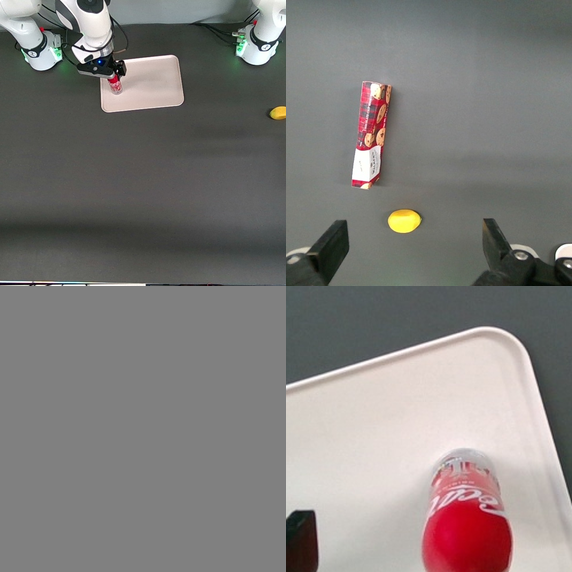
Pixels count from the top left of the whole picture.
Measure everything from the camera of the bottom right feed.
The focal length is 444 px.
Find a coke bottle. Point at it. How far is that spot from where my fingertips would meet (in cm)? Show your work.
Where the fingertips would meet: at (442, 518), depth ~ 15.5 cm
Coke bottle: at (467, 524), depth ~ 20.6 cm
Forward = object depth - fingertip depth = 20.6 - 15.5 = 5.1 cm
Right of the fingertips ~ 0.9 cm
Down from the fingertips ~ 2.1 cm
Total distance = sqrt(forward**2 + right**2 + down**2) = sqrt(5.1**2 + 0.9**2 + 2.1**2) = 5.6 cm
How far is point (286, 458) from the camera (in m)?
0.341
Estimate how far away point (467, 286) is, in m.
0.337
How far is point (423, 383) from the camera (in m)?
0.341
